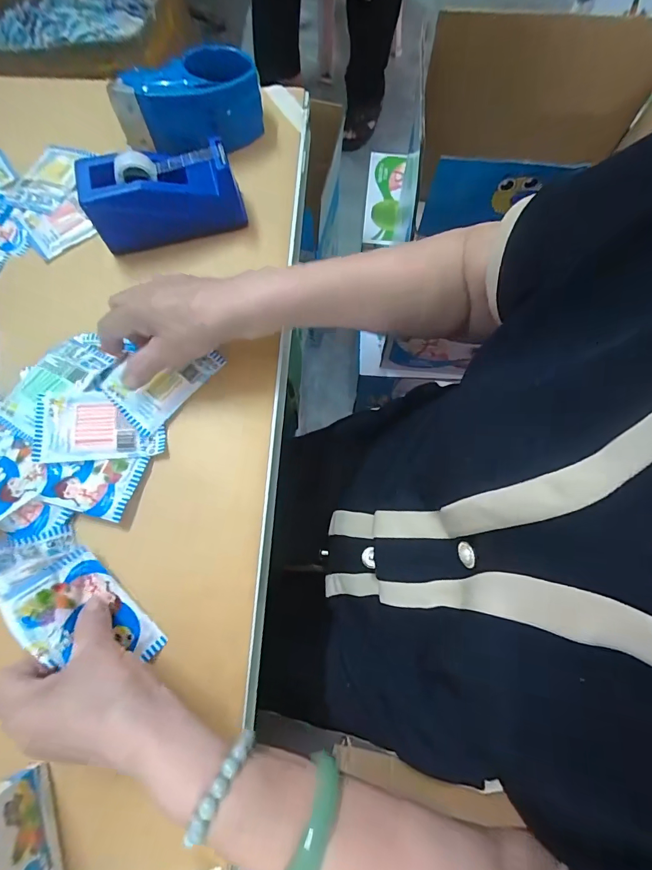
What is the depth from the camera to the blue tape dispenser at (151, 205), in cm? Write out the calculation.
Opposite edges: (82, 210), (235, 180)
True span across the view ~ 15.7 cm
Span in the image = sqrt((235 - 82)**2 + (210 - 180)**2) = 156 px
Focal length ~ 400 px
Distance from the camera = focal length * true span / span in the image = 400 * 15.7 / 156 = 40.3 cm
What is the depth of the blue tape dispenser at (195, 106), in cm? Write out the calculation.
Opposite edges: (110, 99), (261, 99)
True span across the view ~ 16.9 cm
Span in the image = 261 - 110 = 151 px
Distance from the camera = focal length * true span / span in the image = 400 * 16.9 / 151 = 44.8 cm
